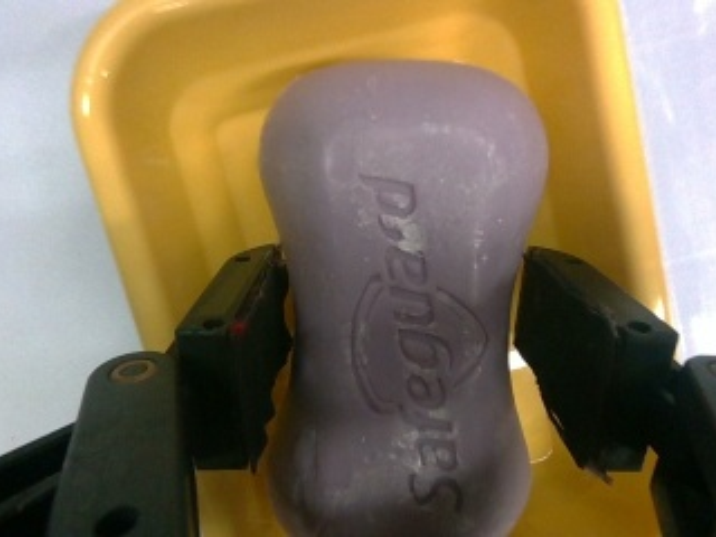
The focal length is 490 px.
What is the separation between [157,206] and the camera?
0.284 feet

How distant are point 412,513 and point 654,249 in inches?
2.41

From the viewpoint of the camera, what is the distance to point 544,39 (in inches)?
3.46

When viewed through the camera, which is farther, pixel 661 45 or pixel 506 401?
pixel 661 45

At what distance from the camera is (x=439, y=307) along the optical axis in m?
0.07

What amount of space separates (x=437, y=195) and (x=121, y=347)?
92 mm

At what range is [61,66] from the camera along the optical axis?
0.364ft

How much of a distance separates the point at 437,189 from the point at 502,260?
0.59 inches

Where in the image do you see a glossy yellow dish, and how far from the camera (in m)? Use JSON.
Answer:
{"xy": [124, 146], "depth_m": 0.080}

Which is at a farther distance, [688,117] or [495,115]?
[688,117]

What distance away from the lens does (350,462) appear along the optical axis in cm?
7.3

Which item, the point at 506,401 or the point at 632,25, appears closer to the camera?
the point at 506,401

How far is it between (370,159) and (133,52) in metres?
0.04

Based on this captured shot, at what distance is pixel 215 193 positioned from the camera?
103 millimetres

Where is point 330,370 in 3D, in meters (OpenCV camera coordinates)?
(-0.004, 0.015, 0.074)

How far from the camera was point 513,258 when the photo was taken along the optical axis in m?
0.07

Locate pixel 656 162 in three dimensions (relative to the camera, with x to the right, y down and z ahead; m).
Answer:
(0.073, -0.026, 0.119)

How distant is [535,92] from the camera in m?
0.09
